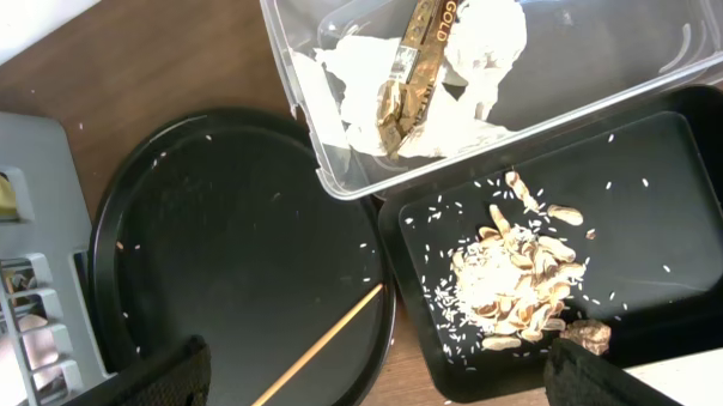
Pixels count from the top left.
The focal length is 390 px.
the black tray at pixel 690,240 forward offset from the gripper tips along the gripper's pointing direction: 20 centimetres
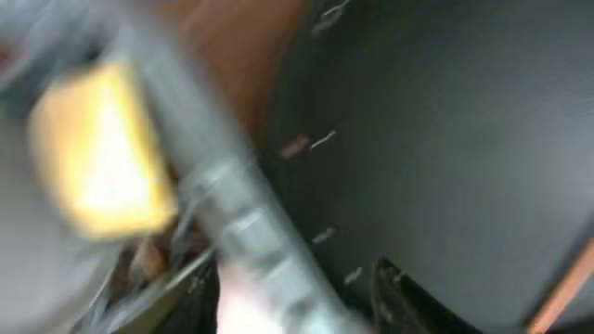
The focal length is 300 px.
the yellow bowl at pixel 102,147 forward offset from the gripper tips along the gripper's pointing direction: 8 centimetres
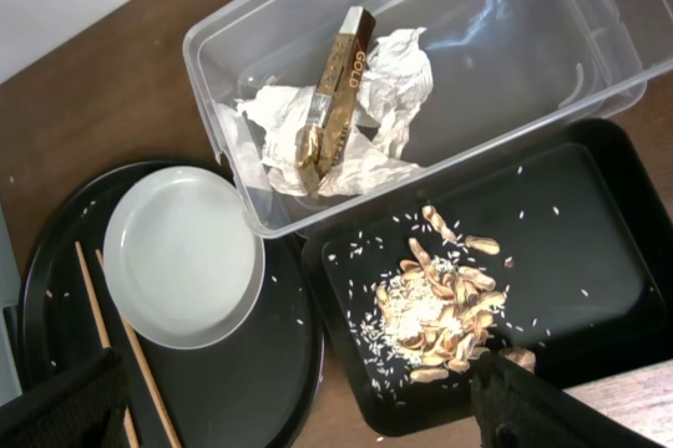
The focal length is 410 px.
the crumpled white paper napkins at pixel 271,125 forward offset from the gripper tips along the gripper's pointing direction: 32 centimetres
